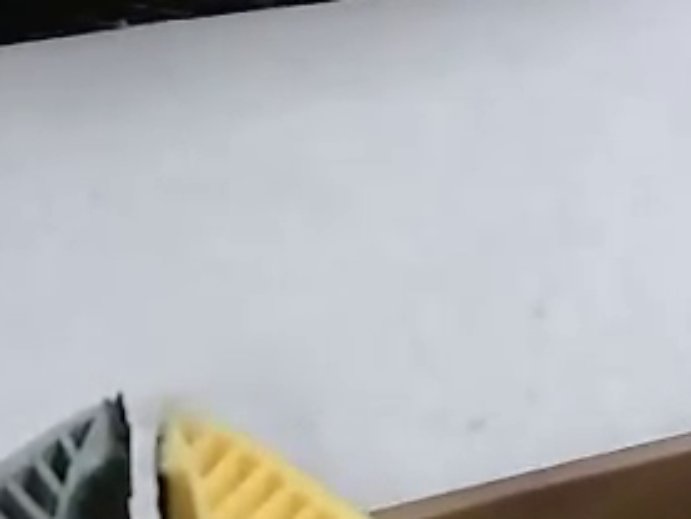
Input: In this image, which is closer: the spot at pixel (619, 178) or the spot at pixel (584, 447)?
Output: The spot at pixel (584, 447).
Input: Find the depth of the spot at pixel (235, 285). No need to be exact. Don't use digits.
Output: Three hundred forty-two millimetres.
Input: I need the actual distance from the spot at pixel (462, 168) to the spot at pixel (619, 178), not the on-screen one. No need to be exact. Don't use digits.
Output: Fifty millimetres.
